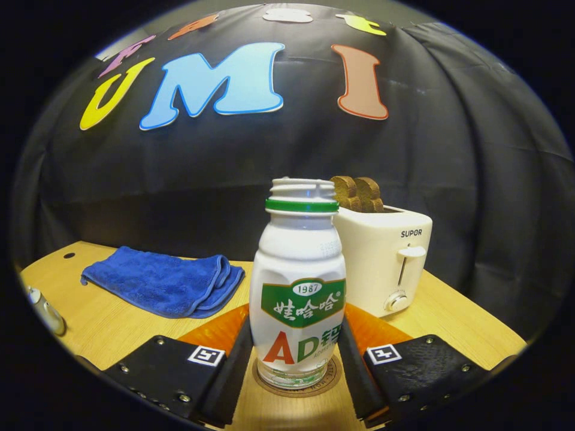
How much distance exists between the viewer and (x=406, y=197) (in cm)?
41.4

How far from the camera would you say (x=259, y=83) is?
322mm

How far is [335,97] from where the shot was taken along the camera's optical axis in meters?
0.346

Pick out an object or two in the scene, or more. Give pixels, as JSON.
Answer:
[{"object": "round coaster", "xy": [297, 392]}, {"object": "water bottle", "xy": [297, 287]}]

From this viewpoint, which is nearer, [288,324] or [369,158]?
[288,324]

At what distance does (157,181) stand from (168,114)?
0.583ft

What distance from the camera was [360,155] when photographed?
38.4 centimetres

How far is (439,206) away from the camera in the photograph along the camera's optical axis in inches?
15.23

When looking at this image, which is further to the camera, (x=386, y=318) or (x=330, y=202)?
(x=386, y=318)

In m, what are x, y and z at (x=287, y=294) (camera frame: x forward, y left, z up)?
(0.080, 0.000, -0.041)

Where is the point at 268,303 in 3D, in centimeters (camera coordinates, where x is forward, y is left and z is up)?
(8.5, 1.0, -5.0)

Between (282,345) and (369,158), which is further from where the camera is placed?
(369,158)

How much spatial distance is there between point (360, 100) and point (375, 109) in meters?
0.045

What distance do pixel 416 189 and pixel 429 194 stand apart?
0.135 feet

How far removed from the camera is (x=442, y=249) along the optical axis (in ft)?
1.320

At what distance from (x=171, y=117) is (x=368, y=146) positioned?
17.88 inches

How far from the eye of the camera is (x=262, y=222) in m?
0.399

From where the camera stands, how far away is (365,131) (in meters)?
0.372
